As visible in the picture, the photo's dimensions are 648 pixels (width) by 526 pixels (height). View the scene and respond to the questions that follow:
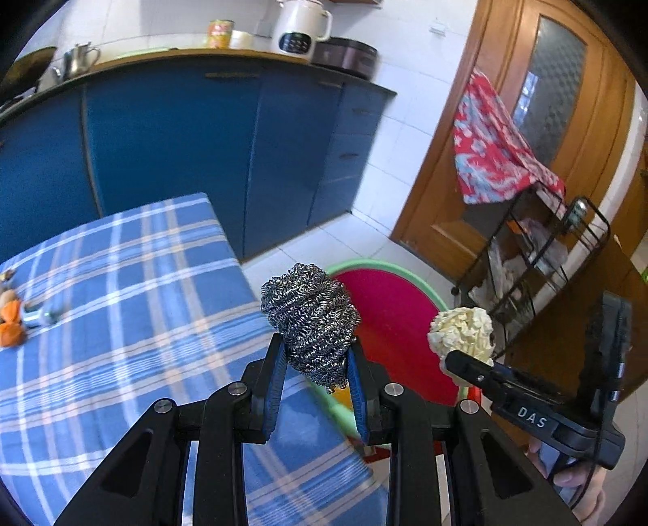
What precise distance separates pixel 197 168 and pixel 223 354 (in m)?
0.570

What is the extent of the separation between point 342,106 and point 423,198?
0.621 metres

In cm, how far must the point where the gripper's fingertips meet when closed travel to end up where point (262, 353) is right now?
9.2

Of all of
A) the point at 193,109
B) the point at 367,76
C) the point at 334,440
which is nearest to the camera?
the point at 334,440

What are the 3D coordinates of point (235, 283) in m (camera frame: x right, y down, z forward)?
(-0.086, 0.007, 0.249)

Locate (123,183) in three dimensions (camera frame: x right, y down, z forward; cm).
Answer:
(-45.2, -21.6, 42.0)

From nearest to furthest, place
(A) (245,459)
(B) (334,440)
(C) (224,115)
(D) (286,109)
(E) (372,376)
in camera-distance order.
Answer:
(E) (372,376) → (A) (245,459) → (B) (334,440) → (C) (224,115) → (D) (286,109)

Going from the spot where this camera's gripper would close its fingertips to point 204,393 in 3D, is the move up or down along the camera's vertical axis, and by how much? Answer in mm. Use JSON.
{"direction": "down", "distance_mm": 57}

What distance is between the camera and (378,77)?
948 mm

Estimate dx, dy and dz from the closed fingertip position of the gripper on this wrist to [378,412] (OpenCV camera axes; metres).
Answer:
(0.018, 0.007, -0.064)

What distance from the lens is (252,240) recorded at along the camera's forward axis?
961mm

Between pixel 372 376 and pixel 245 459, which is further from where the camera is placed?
pixel 245 459

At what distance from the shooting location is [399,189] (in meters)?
1.229

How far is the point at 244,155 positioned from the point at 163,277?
22.42 inches

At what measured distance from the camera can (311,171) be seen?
37.95 inches

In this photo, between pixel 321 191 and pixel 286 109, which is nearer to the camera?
pixel 286 109

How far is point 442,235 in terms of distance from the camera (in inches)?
46.64

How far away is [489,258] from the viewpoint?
88.2cm

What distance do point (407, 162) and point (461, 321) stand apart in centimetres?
117.3

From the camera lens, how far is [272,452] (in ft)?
0.481

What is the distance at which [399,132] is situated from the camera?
1.060m

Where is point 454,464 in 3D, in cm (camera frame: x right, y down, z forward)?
(3.9, 5.4, 4.9)

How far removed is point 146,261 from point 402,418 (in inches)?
11.32

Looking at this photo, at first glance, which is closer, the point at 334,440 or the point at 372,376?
the point at 372,376

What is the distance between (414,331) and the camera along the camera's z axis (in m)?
0.379

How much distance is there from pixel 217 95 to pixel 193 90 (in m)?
0.070

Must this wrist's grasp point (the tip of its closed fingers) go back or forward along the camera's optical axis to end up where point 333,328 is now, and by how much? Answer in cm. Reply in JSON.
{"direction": "back", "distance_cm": 2.5}
